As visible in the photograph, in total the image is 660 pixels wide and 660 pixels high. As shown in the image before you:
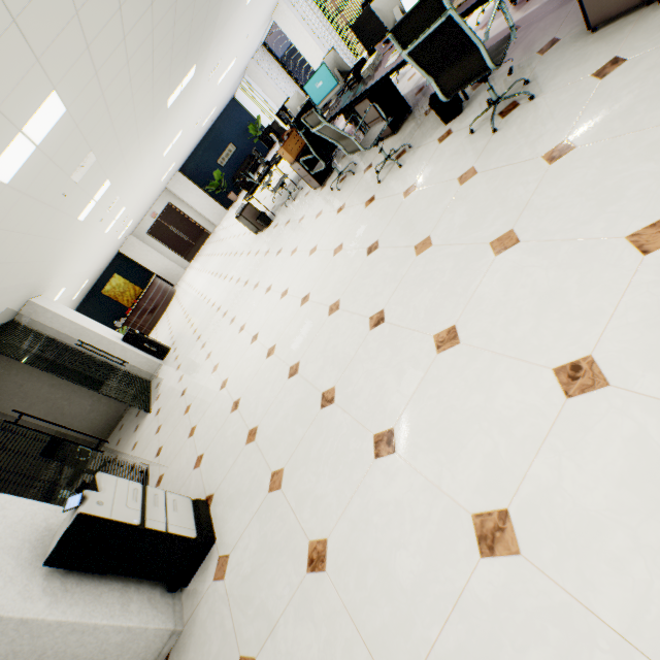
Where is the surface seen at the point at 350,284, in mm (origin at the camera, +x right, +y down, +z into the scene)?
(207, -472, 3395)

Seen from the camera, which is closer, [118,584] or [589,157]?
[589,157]

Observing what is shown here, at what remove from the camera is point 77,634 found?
2117mm

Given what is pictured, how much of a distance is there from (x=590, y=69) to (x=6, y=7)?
3942 millimetres

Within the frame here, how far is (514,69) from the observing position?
3.26m

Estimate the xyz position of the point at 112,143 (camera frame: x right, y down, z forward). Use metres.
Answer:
(-3.56, -3.05, 5.41)

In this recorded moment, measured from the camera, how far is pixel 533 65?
3039 millimetres

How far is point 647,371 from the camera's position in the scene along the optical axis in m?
1.27

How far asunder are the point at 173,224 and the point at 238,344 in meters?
15.6

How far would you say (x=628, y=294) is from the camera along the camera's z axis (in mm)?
1455

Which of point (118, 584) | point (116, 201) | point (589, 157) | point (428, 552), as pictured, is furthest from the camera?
point (116, 201)

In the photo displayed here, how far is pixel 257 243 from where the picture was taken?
788cm

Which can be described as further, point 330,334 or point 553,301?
point 330,334

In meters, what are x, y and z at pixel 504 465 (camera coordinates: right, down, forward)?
(0.77, 0.60, 1.45)

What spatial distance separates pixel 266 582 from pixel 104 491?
1.44 meters

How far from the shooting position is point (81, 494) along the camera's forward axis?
2.38 metres

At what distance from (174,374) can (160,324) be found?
7.66 m

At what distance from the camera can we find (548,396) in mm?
1474

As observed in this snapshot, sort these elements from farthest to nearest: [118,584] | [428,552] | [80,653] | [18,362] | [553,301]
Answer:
[18,362] → [118,584] → [80,653] → [553,301] → [428,552]

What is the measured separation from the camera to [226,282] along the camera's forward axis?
8.16 meters

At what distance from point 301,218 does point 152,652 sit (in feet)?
19.2

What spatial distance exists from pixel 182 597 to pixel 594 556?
9.68 feet
